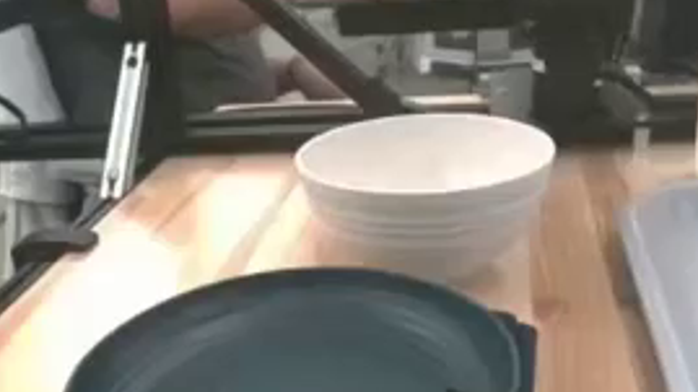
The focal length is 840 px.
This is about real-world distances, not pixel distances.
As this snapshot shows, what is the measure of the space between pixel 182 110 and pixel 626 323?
0.461 metres

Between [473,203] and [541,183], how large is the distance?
5.0cm

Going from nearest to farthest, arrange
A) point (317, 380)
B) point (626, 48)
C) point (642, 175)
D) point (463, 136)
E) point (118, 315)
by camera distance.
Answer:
point (317, 380), point (118, 315), point (463, 136), point (642, 175), point (626, 48)

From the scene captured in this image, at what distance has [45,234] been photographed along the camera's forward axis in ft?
1.963

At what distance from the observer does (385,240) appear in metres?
0.464

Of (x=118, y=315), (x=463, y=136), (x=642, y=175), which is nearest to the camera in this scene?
(x=118, y=315)

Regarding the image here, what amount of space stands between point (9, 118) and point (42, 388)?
531mm

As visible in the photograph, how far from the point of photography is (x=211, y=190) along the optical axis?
2.264 ft

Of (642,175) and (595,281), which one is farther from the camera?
(642,175)

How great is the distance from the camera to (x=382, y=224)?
45.9cm

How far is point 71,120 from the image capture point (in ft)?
2.756

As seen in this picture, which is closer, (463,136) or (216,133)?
(463,136)

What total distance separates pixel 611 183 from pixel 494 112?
14.6 cm

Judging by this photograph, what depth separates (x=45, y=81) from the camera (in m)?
0.898

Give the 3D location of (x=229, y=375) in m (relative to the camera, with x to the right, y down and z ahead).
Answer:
(-0.058, 0.086, 0.400)

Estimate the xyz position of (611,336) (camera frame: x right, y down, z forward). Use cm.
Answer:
(13.1, 7.2, 44.4)

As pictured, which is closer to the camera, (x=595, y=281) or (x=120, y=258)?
(x=595, y=281)

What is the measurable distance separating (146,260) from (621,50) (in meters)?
0.439

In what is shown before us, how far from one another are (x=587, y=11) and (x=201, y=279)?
0.385 m

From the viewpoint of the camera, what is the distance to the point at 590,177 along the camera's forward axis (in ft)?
2.175

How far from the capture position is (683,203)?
0.564 meters

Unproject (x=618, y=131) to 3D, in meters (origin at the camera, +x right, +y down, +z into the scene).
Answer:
(0.213, -0.050, 0.720)

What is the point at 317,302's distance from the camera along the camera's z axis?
17.25 inches
